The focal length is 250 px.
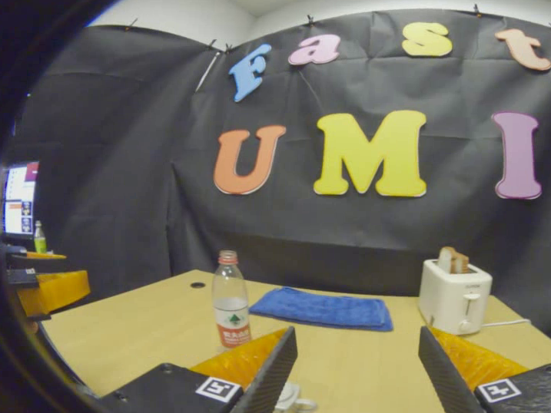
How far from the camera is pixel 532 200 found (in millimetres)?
411

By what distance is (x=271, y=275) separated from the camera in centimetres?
88.2

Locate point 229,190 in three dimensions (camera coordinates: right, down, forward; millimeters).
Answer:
(-190, -72, 995)

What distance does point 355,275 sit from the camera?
0.727m

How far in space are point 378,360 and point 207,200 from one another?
89.8cm

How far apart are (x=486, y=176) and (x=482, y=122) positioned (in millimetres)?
209

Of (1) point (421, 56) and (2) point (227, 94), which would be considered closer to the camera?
(1) point (421, 56)

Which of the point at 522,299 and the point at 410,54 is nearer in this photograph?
the point at 522,299

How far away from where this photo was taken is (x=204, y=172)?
1078mm

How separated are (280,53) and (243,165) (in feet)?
2.251

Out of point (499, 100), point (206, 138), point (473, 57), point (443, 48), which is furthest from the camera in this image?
point (206, 138)

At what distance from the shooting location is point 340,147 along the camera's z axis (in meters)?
0.787

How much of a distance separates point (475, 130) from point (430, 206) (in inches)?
12.57

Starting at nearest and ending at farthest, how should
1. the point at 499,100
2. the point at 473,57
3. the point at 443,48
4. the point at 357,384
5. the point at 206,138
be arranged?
the point at 357,384
the point at 499,100
the point at 473,57
the point at 443,48
the point at 206,138

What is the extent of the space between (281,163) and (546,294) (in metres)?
1.048

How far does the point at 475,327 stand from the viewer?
1.132 ft

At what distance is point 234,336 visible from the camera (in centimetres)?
36.7

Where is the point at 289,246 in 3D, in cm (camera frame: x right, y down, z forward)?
(4.4, 15.2, 83.6)

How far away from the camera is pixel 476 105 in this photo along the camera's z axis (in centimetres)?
53.6

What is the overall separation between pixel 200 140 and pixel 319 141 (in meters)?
0.614

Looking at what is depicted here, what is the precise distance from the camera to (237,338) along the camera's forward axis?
367 millimetres

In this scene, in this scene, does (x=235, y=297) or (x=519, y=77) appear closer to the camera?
(x=235, y=297)

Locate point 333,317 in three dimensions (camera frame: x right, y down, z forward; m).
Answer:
(0.124, 0.307, 0.537)
